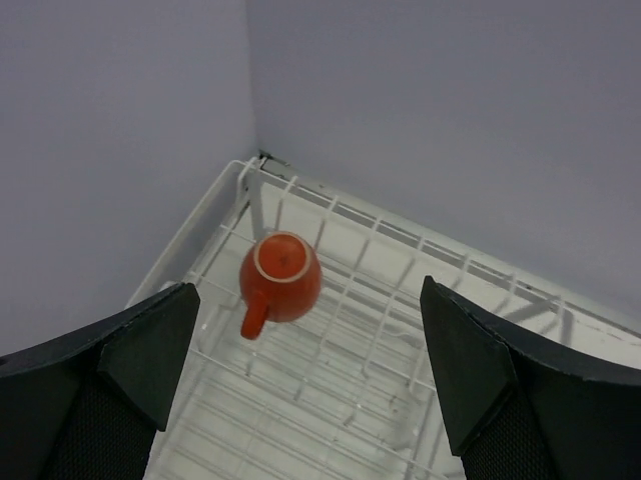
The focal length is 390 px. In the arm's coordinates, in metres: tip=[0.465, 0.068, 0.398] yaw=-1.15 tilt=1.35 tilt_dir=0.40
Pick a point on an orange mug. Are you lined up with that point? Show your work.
Orange mug: at (280, 277)
Where the gripper would land if lowered straight down: (289, 412)
Gap right in the picture ≈ -0.012 m
Gap up in the picture ≈ 0.055 m
Picture right, in the arm's axes = (cos(yaw), sin(yaw)) = (cos(-1.15), sin(-1.15)) = (0.408, -0.913)
Picture up, in the arm's axes = (-sin(yaw), cos(yaw)) = (0.913, 0.408)
Move = gap right × picture right + gap up × picture up = -0.012 × (0.408, -0.913) + 0.055 × (0.913, 0.408) = (0.045, 0.033) m
Target = tip + move = (0.465, 0.068) + (0.045, 0.033) = (0.510, 0.101) m
Length of the move = √(0.045² + 0.033²) = 0.056 m
Lined up (within 0.02 m)? 0.056 ≥ 0.02, so no
